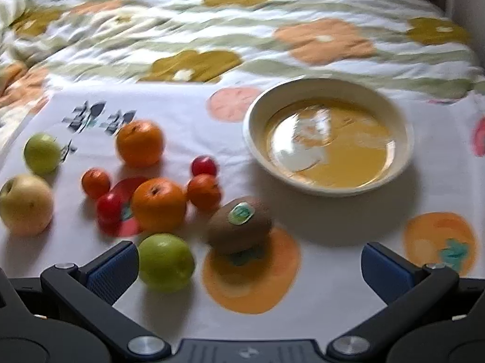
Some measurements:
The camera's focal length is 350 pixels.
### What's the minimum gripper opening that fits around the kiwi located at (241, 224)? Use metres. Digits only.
0.065

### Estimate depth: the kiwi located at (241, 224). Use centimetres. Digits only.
31.4

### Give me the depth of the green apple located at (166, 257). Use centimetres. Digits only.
28.3

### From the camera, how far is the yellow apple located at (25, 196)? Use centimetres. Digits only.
32.8

